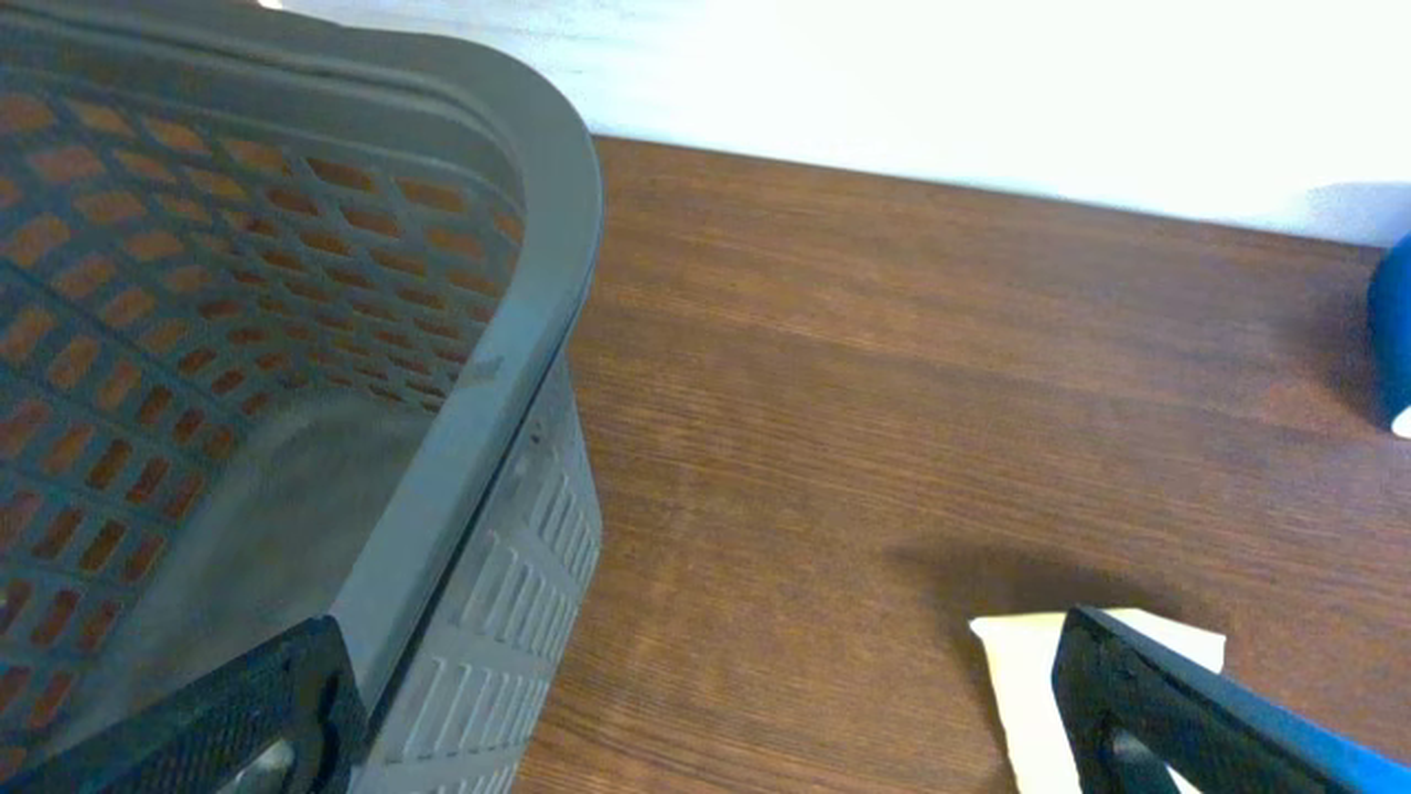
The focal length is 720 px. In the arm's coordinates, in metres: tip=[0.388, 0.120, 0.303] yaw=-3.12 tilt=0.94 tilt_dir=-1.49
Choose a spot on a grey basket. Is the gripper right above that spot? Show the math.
Grey basket: pixel (300, 190)
Spot straight below the gripper: (747, 739)
Offset right in the image ≈ -0.158 m
Offset up in the image ≈ 0.175 m
Image right, in the arm's axes = (cos(yaw), sin(yaw)) = (cos(-3.12), sin(-3.12)) = (-1.000, -0.022)
Image up, in the arm's axes = (-sin(yaw), cos(yaw)) = (0.022, -1.000)
Move = offset right * image right + offset up * image up = -0.158 * (-1.000, -0.022) + 0.175 * (0.022, -1.000) = (0.162, -0.172) m
New position = tip + move = (0.388, 0.120) + (0.162, -0.172) = (0.550, -0.052) m
Distance to move = sqrt(0.162^2 + (-0.172)^2) = 0.236 m
Lined up (within 0.02 m)? 0.236 >= 0.02, so no
